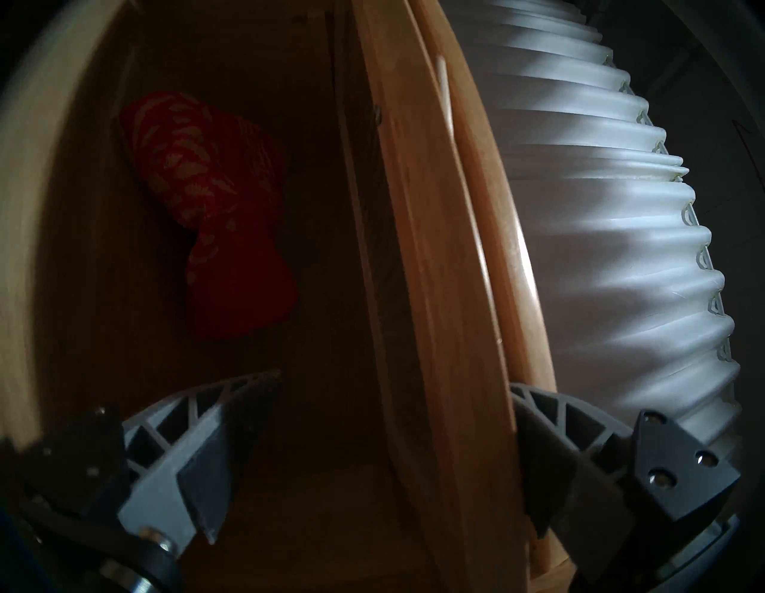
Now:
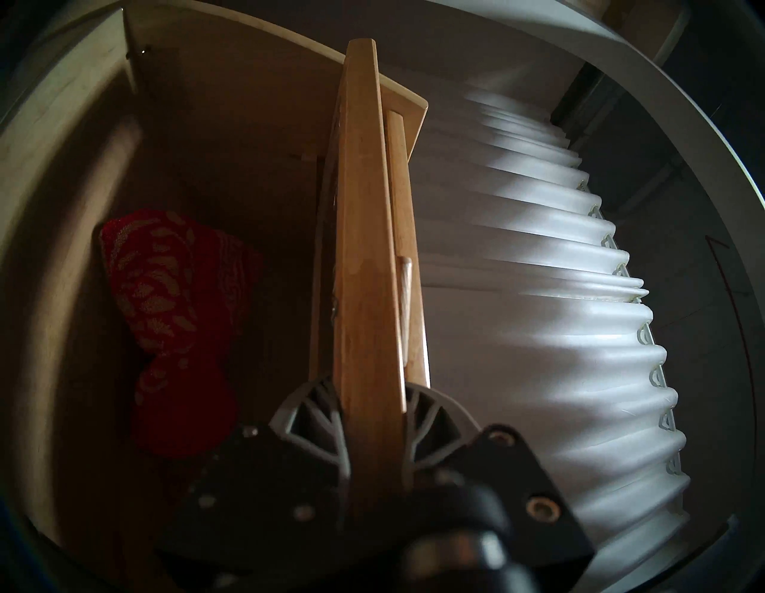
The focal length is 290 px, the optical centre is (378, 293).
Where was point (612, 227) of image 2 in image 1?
[645, 104]
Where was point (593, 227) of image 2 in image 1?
[626, 103]
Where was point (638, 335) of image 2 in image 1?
[683, 215]
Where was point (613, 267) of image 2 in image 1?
[651, 145]
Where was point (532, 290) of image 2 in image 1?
[572, 173]
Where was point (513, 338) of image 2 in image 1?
[557, 226]
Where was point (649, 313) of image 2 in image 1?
[692, 193]
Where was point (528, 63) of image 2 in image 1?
out of view
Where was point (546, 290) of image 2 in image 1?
[587, 172]
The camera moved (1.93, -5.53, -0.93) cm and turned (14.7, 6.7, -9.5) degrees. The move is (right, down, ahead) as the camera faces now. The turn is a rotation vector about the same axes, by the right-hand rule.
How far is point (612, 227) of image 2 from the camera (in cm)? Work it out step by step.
Same point in image 1: (645, 104)
Lens distortion: too large to triangulate
Depth ≈ 182.4 cm
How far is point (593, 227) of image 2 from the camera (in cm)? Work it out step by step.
Same point in image 1: (626, 103)
Lens distortion: too large to triangulate
Depth ≈ 178.3 cm
